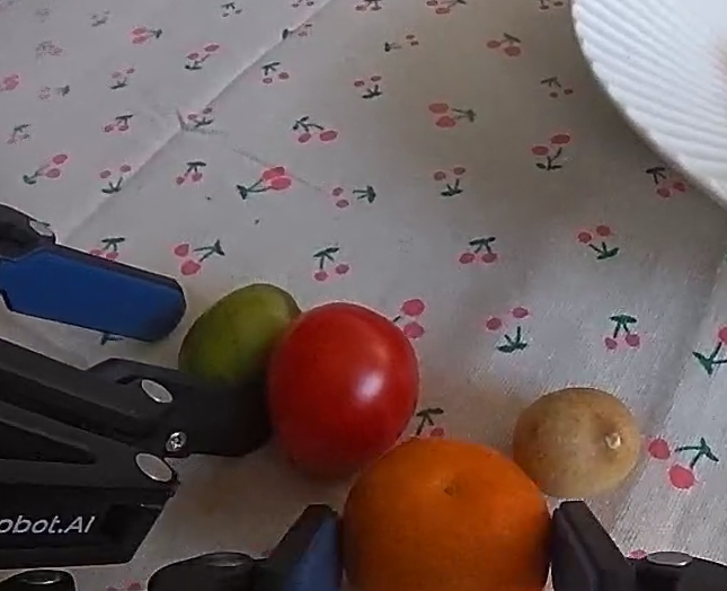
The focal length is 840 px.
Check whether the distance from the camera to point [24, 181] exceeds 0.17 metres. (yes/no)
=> yes
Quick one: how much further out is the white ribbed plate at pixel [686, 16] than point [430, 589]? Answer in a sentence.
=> Seen from the camera, the white ribbed plate at pixel [686, 16] lies further off than point [430, 589] by about 0.139 metres.
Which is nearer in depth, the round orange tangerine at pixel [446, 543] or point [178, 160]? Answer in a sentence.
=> Comparing how far the round orange tangerine at pixel [446, 543] and point [178, 160] are from the camera, the nearer is the round orange tangerine at pixel [446, 543].
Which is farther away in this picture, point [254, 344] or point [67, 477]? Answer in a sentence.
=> Checking point [254, 344] against point [67, 477], the farther from the camera turns out to be point [254, 344].
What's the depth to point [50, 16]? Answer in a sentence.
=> The depth of point [50, 16] is 0.389 metres.
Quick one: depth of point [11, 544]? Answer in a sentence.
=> The distance from the camera to point [11, 544] comes out to 0.118 metres.
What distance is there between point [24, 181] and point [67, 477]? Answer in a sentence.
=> Point [24, 181] and point [67, 477] are 0.206 metres apart.
